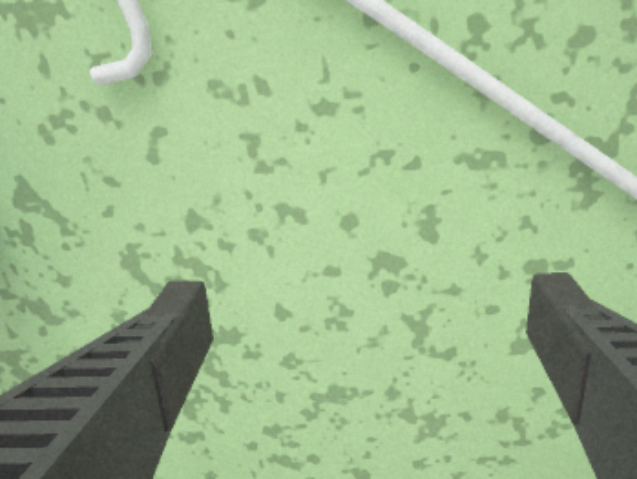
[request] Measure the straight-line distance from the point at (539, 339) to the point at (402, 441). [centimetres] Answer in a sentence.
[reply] The estimated distance from the point at (402, 441) to the point at (539, 339) is 12.1 centimetres.
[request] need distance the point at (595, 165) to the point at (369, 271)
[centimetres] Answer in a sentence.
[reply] The segment joining the point at (595, 165) and the point at (369, 271) has a length of 7.4 centimetres.
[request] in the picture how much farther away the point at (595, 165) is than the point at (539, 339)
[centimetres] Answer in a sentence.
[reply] Relative to the camera, the point at (595, 165) is deeper than the point at (539, 339) by 4.8 centimetres.
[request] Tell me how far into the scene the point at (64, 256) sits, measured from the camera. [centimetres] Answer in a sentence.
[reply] The point at (64, 256) sits 18.7 centimetres from the camera.
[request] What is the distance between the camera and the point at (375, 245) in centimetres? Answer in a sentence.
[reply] From the viewpoint of this photo, the point at (375, 245) is 16.9 centimetres away.
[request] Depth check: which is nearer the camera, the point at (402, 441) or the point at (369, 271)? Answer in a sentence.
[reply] For the point at (402, 441) versus the point at (369, 271), closer to the camera is the point at (369, 271).
